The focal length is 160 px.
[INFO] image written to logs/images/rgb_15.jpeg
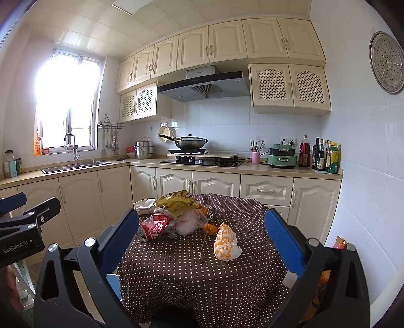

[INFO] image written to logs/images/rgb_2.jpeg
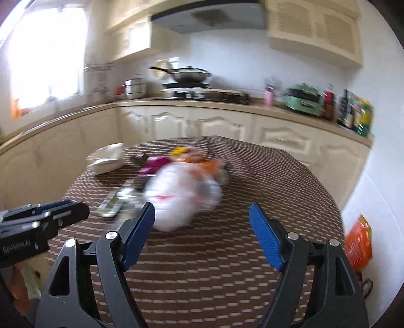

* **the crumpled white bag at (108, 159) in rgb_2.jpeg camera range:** 296 mm.
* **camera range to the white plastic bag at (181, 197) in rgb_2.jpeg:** 191 mm.
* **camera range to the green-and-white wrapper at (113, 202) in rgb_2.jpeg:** 223 mm.
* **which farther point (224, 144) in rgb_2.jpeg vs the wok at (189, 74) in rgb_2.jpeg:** The wok at (189, 74) in rgb_2.jpeg.
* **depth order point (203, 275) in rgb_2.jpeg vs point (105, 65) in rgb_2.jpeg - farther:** Point (105, 65) in rgb_2.jpeg.
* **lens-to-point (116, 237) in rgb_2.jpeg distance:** 67 mm.
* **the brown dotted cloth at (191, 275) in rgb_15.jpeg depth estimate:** 262 mm.
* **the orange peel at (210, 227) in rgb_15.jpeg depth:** 411 mm.
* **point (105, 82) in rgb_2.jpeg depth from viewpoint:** 1473 mm.
